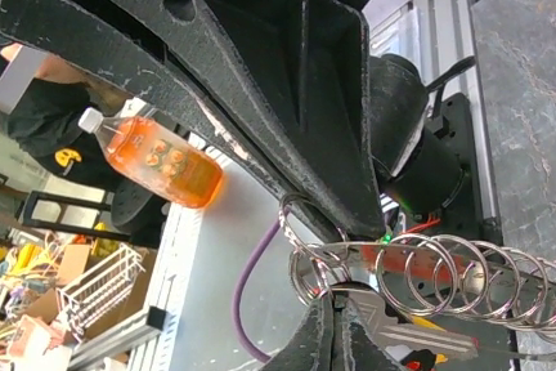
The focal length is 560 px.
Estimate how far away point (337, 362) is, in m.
0.100
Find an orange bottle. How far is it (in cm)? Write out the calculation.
Pixel: (151, 155)
Edges: (82, 114), (215, 194)
Size in pixels = √((215 − 82)² + (194 − 114)²) = 155 px
Physical size ≈ 20.4 cm
Distance from the camera = focal length × physical size / size in pixels = 560 × 20.4 / 155 = 73.7 cm
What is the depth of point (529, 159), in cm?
43.3
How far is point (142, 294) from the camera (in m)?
2.680
